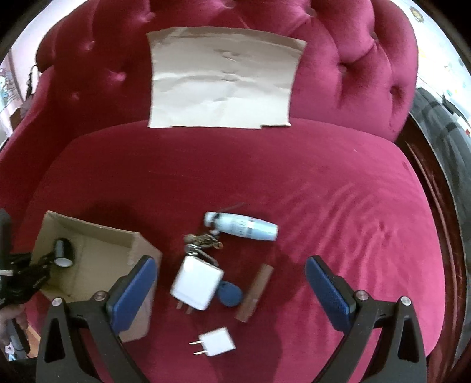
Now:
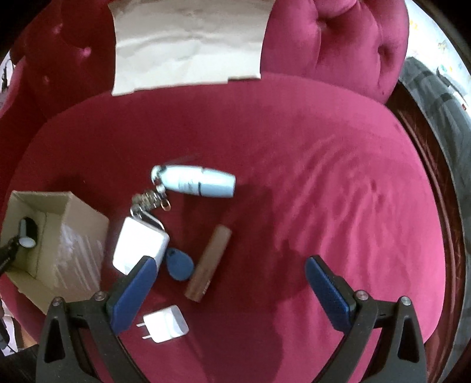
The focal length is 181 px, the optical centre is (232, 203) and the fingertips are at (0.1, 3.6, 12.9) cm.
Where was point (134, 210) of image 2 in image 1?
[190, 249]
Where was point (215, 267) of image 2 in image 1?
[259, 296]
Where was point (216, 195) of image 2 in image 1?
[261, 238]
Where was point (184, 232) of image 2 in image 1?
[234, 268]
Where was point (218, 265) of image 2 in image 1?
[262, 294]
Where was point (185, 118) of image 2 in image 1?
[226, 164]
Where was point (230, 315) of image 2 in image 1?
[269, 332]
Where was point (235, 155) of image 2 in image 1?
[272, 203]
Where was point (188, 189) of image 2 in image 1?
[238, 233]
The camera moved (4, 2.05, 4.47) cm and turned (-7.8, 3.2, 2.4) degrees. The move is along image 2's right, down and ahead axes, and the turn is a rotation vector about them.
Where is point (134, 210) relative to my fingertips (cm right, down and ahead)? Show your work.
Match in image 1: (190, 249)
Lens distortion: too large to triangulate
Depth by eye: about 16.9 cm
Right of the camera: about -10.3 cm
Down from the camera: about 0.7 cm
From the fingertips = (right, down, depth) - fingertips = (-10.3, 0.7, 16.9) - (0.1, 3.6, 12.9) = (-10.4, -2.9, 4.0) cm
Would the fingertips close on that exact spot? no
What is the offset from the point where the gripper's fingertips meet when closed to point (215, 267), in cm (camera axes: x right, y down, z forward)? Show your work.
Match in image 1: (259, 296)
Lens distortion: too large to triangulate
Depth by eye: about 15.3 cm
Right of the camera: about -1.6 cm
Down from the camera: about 5.7 cm
From the fingertips = (right, down, depth) - fingertips = (-1.6, 5.7, 15.3) - (0.1, 3.6, 12.9) = (-1.7, 2.1, 2.4) cm
Would the fingertips close on that exact spot? no
